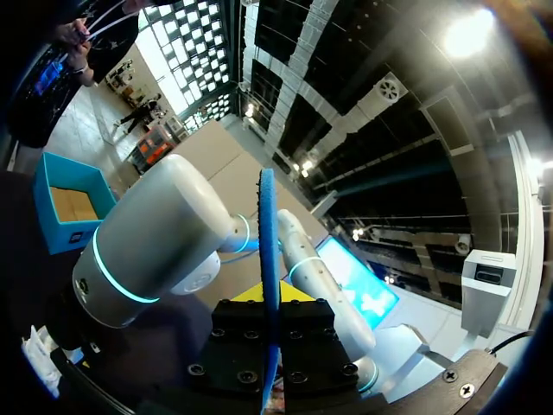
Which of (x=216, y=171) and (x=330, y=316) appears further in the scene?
(x=216, y=171)

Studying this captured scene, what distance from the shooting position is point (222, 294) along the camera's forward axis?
197.3 centimetres

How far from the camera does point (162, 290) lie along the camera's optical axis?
4.92 inches

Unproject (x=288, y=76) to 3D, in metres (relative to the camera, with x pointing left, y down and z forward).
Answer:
(-0.466, -4.835, 5.216)

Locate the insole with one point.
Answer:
[269, 251]

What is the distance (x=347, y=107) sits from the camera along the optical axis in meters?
4.686

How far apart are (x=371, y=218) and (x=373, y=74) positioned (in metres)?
6.134

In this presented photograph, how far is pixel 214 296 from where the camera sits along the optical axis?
6.418 feet

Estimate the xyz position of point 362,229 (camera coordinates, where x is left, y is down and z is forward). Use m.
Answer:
(-4.465, 0.901, 8.577)

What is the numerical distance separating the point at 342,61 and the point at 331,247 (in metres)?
5.009

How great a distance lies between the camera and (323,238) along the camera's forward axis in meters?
2.103

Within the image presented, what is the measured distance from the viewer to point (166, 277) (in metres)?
0.120

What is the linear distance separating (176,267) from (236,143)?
2.505 meters

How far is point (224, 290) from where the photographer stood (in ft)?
6.508

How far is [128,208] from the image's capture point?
4.16 inches

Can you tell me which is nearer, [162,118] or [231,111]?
[162,118]

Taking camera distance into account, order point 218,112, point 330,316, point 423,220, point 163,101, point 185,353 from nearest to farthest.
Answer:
1. point 330,316
2. point 185,353
3. point 423,220
4. point 163,101
5. point 218,112

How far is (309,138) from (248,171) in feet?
19.252
